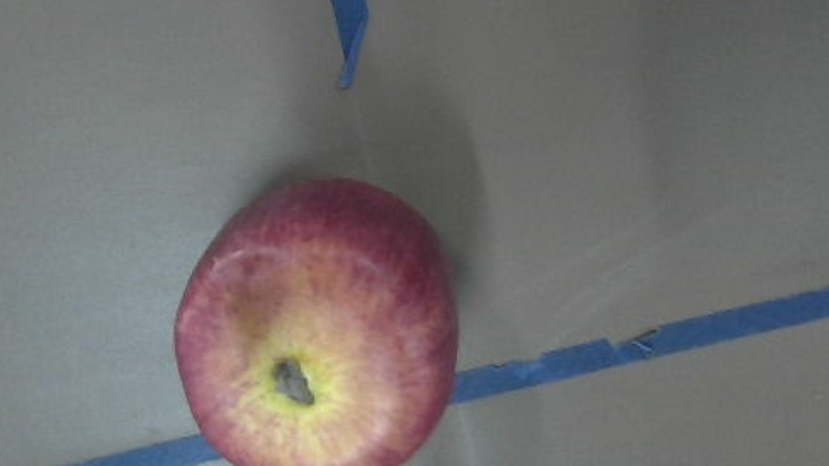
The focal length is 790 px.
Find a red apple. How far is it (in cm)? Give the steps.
Pixel: (316, 322)
Opposite edges: (175, 335), (456, 335)
Size in pixels = 456 - 175 = 281 px
Physical size ~ 6.8 cm
Distance = focal length * physical size / size in pixels = 790 * 6.8 / 281 = 19.1 cm
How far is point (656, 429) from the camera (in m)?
0.25
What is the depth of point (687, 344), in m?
0.25
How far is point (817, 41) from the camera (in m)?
0.23
